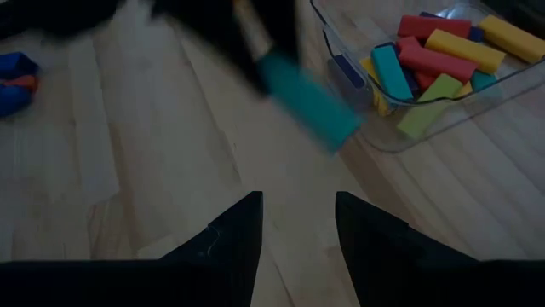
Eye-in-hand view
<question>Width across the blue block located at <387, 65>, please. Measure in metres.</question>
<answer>0.025m</answer>
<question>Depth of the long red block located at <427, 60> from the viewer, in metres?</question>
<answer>0.300m</answer>
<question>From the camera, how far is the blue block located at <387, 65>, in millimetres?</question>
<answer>305mm</answer>
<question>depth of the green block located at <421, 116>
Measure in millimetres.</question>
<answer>286mm</answer>
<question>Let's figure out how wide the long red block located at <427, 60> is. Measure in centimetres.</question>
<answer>2.6cm</answer>
